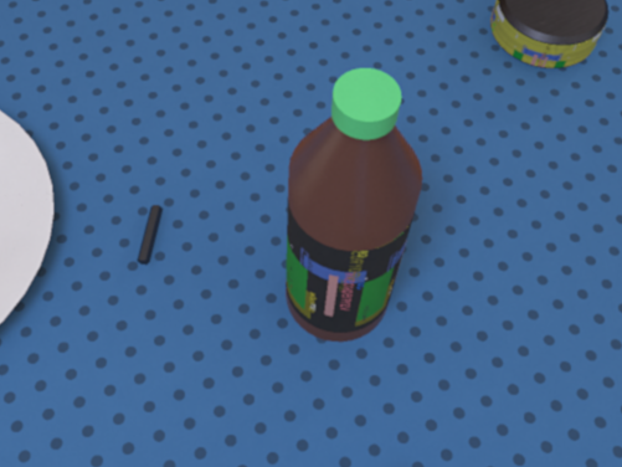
Are the camera and the can at pixel [549, 16] separated by more than 1.2 m? Answer yes or no.
no
Are the camera and the surface at [323, 169] separated by more than 0.8 m? Answer yes or no.
no
Are the camera and the bottle at pixel [350, 210] separated by more than 0.2 m? Answer yes or no.
yes
Are the camera and the surface at [24, 131] separated by more than 1 m? Answer yes or no.
no
Are the camera and the surface at [342, 276] separated by more than 0.6 m? Answer yes or no.
no
Are the camera and the surface at [276, 180] separated by more than 0.2 m? Answer yes or no.
yes
is the surface at [412, 240] further away than 0.3 m from cam
Answer yes or no.
yes
